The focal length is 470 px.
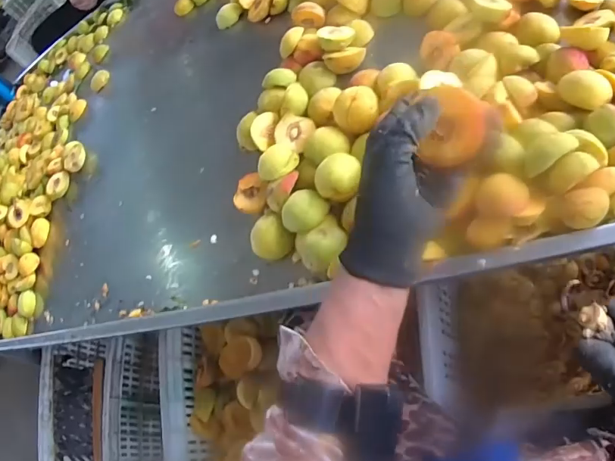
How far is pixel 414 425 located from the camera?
0.485 m

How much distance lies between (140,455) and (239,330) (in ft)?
1.644

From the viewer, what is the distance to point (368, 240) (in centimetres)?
35.7

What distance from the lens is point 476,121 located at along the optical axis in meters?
0.348

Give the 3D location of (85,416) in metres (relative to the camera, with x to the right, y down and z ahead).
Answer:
(-0.572, 0.413, 0.963)

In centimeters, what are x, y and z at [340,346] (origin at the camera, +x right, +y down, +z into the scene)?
(2.2, 8.7, 34.7)

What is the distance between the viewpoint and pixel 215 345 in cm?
85.2

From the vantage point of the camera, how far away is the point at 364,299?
35.5 cm

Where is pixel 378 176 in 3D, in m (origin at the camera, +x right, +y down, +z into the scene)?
(0.054, -0.042, 0.353)

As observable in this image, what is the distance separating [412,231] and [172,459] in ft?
2.388

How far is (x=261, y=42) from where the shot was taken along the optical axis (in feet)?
2.802

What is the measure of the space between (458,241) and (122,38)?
4.009 feet

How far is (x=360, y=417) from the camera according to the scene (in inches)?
12.68

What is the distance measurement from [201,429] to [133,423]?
9.76 inches

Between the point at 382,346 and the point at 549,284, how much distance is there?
0.505m

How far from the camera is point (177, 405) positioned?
823 millimetres

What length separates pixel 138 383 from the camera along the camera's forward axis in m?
1.025
